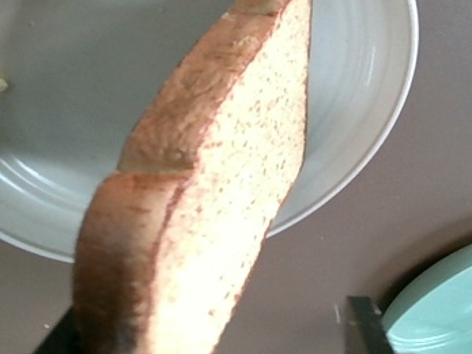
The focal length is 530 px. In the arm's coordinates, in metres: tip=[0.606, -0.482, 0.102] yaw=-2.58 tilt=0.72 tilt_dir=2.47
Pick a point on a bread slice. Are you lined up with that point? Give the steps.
Bread slice: pixel (214, 180)
Spot straight below the gripper: (165, 102)
Gap right in the picture ~ 0.002 m
Gap up in the picture ~ 0.065 m (measured in the arm's xy plane; from this camera angle, the point appears below the landing spot)
Picture right, in the arm's axes = (cos(yaw), sin(yaw)) = (cos(-2.58), sin(-2.58)) = (-0.846, -0.533)
Picture up, in the arm's axes = (-sin(yaw), cos(yaw)) = (0.533, -0.846)
Move = gap right * picture right + gap up * picture up = 0.002 * (-0.846, -0.533) + 0.065 * (0.533, -0.846) = (0.033, -0.056) m
Goal = tip + move = (0.606, -0.482) + (0.033, -0.056) = (0.639, -0.538) m
Length of the move = sqrt(0.033**2 + (-0.056)**2) = 0.065 m
Lined up (within 0.02 m)? 0.065 >= 0.02, so no
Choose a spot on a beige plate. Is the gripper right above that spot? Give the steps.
Beige plate: pixel (23, 57)
Spot straight below the gripper: (165, 102)
Gap right in the picture ~ -0.049 m
Gap up in the picture ~ 0.041 m
Picture right, in the arm's axes = (cos(yaw), sin(yaw)) = (cos(-2.58), sin(-2.58)) = (-0.846, -0.533)
Picture up, in the arm's axes = (-sin(yaw), cos(yaw)) = (0.533, -0.846)
Move = gap right * picture right + gap up * picture up = -0.049 * (-0.846, -0.533) + 0.041 * (0.533, -0.846) = (0.063, -0.009) m
Goal = tip + move = (0.606, -0.482) + (0.063, -0.009) = (0.669, -0.491) m
Length of the move = sqrt(0.063**2 + (-0.009)**2) = 0.064 m
Lined up (within 0.02 m)? 0.064 >= 0.02, so no
